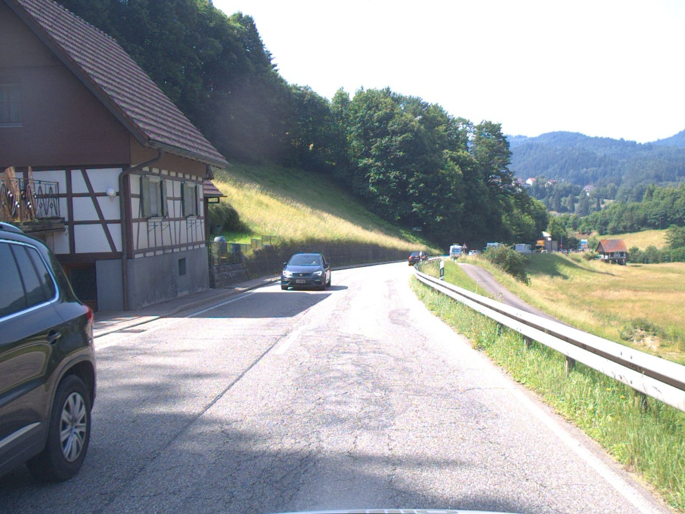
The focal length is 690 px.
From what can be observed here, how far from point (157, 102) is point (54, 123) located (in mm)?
5614

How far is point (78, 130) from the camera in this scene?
17297 mm

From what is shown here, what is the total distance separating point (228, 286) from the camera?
28.9 meters

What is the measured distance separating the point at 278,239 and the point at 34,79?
2969cm

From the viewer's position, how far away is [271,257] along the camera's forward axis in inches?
1748

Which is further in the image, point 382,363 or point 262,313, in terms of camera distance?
point 262,313

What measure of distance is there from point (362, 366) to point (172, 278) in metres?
12.4

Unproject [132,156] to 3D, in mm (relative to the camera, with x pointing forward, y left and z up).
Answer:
(17352, 5211, 2376)

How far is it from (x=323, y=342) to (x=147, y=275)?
8.07 metres

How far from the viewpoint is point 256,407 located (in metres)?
6.84

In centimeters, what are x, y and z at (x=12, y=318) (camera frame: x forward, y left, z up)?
(360, 169, -30)

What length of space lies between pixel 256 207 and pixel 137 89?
37.1 metres

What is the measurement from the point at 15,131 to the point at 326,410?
45.8 feet

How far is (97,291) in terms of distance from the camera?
17.8ft

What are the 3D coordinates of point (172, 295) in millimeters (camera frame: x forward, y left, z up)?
(20616, 5008, -1093)

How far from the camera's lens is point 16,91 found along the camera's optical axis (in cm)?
1759

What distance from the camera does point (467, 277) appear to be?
204 ft

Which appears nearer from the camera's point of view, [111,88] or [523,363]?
[523,363]

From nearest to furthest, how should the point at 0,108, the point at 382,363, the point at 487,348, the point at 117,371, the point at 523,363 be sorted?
the point at 117,371 < the point at 523,363 < the point at 382,363 < the point at 487,348 < the point at 0,108

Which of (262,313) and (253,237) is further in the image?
(253,237)

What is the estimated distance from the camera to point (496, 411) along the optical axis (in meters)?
6.76

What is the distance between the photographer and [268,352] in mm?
10465

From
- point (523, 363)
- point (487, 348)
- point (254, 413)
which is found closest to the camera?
point (254, 413)
